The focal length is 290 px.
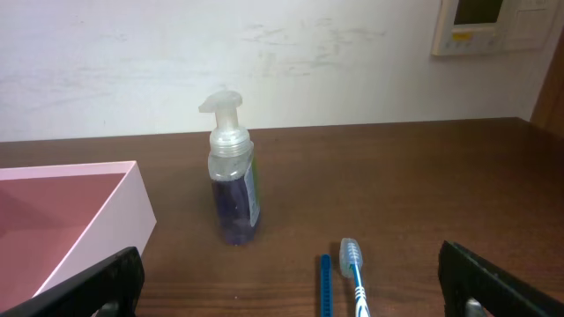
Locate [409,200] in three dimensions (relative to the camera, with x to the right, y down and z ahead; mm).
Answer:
(179, 59, 392)

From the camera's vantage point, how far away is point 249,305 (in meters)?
0.27

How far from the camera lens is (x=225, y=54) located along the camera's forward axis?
55.2 centimetres

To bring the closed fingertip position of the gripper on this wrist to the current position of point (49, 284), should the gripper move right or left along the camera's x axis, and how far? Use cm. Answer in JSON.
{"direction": "left", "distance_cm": 15.2}

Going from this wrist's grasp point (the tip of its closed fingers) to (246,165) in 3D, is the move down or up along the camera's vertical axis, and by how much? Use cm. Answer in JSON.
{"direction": "up", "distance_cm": 2.6}

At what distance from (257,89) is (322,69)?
0.14 metres

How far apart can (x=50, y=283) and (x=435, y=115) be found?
68.8 centimetres

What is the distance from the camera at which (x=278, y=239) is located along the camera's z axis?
33.8 centimetres

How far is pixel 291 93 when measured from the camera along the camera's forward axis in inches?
23.39

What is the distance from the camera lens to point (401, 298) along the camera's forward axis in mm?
265

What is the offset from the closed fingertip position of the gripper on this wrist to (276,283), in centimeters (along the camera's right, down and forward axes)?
(-0.3, 9.1, 19.0)

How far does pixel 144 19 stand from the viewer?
1.694 feet

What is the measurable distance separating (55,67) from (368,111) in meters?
0.64

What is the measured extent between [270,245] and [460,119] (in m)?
0.55

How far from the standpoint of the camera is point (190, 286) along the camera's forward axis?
285 mm

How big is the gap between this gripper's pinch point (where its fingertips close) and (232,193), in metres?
0.20

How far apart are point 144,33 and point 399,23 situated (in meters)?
0.48

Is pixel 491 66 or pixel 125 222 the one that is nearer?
pixel 125 222

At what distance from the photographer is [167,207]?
1.306 ft

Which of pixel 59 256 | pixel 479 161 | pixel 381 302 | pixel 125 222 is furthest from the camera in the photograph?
pixel 479 161

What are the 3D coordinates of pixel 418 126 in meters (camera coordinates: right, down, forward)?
(0.295, -0.067, 0.607)

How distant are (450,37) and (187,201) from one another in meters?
0.56

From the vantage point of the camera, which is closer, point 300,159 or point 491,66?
point 300,159

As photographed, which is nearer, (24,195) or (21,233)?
(24,195)

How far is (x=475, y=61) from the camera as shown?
573 millimetres

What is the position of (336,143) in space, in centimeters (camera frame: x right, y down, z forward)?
(10.9, -2.7, 54.9)

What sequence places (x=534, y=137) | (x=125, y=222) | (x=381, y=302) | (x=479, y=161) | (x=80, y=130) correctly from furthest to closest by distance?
(x=80, y=130) > (x=534, y=137) > (x=479, y=161) > (x=125, y=222) > (x=381, y=302)
